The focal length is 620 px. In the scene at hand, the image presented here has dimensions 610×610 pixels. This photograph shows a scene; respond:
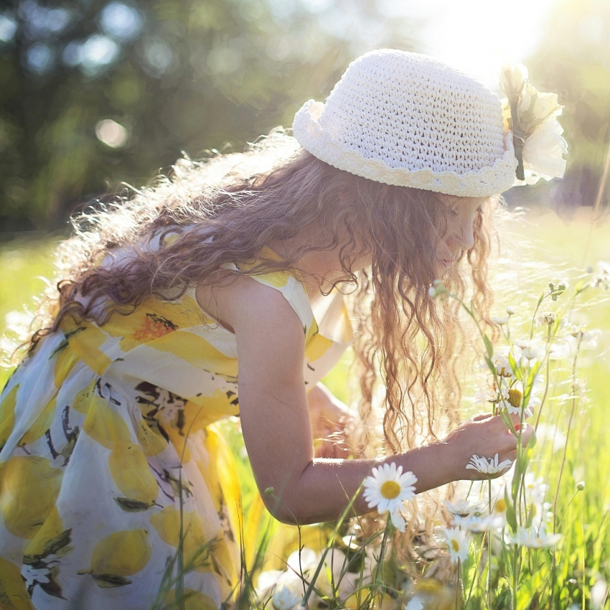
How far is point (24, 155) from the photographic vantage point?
36.5 ft

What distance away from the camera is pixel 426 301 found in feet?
3.95

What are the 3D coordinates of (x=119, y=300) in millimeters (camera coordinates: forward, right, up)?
(1246, -371, 9)

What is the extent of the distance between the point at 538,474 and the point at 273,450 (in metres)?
0.79

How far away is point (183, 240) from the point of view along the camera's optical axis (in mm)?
1229

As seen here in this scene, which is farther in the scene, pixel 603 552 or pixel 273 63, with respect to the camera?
pixel 273 63

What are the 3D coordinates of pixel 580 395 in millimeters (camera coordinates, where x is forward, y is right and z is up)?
(1039, 460, -150)

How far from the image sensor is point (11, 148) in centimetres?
1102

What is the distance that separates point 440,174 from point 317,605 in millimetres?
827

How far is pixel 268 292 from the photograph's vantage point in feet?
3.67

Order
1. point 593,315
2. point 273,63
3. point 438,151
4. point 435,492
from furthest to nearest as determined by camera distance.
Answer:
1. point 273,63
2. point 593,315
3. point 435,492
4. point 438,151

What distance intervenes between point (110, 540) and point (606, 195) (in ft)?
4.04

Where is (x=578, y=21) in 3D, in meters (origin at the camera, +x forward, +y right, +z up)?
(6.36, 2.78, 2.89)

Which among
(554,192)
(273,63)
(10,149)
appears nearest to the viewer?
(554,192)

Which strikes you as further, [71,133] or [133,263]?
[71,133]

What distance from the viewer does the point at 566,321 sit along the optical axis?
2.98 ft

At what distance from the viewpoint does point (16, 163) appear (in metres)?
10.9

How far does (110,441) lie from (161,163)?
448 inches

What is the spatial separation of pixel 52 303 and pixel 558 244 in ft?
6.89

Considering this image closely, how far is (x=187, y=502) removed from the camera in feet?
4.08

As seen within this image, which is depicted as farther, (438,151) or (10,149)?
(10,149)

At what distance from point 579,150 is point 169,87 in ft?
38.9

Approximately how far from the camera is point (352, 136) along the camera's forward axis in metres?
1.15
